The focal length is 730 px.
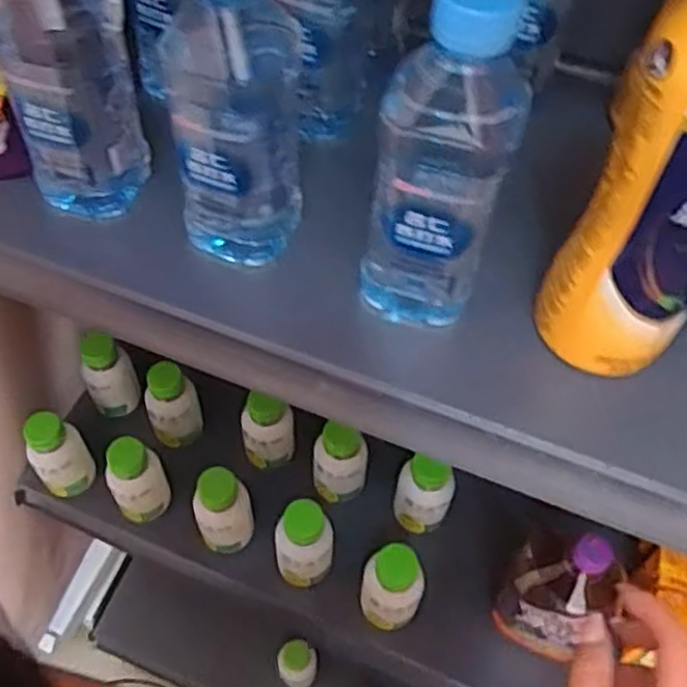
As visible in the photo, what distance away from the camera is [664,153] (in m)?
0.271

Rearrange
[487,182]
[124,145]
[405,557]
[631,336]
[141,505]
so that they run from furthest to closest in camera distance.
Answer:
[141,505], [405,557], [124,145], [631,336], [487,182]

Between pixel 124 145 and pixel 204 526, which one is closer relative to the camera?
pixel 124 145

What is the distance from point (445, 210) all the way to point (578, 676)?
0.208m

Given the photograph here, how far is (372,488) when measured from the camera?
85.0 centimetres

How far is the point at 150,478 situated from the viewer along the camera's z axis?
2.577 feet

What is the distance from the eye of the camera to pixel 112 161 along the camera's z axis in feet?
1.290

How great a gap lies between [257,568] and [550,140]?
22.37 inches

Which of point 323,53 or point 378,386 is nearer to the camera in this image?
point 378,386

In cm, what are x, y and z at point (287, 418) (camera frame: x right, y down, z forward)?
(-6.3, 8.4, 82.3)

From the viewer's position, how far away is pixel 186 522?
85.7 centimetres

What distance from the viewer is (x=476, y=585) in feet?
2.798

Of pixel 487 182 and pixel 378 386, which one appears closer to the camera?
pixel 487 182

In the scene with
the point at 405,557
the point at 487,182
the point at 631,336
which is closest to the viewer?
the point at 487,182

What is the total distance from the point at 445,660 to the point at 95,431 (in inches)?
19.39

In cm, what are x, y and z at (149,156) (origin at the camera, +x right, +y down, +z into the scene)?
(-12.0, -11.6, 44.3)

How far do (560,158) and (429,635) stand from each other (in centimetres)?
54.8

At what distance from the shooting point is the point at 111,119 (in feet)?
1.225

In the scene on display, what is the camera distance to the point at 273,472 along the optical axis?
2.903ft

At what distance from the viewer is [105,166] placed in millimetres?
395

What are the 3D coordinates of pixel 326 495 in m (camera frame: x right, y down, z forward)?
(-0.020, 0.173, 0.846)

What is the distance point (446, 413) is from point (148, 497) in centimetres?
52.6

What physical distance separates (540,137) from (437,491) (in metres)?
0.379
